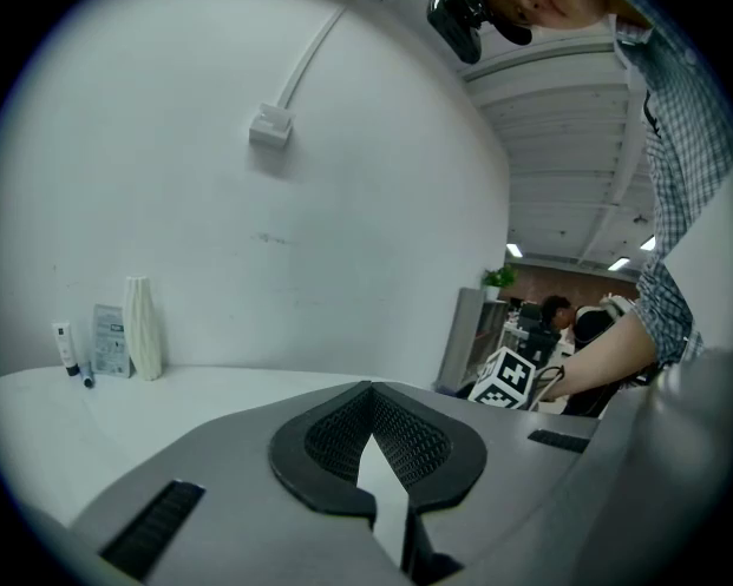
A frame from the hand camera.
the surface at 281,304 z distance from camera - 419mm
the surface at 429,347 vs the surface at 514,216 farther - The surface at 514,216
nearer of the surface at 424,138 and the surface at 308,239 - The surface at 308,239
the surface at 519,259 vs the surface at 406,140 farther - The surface at 519,259
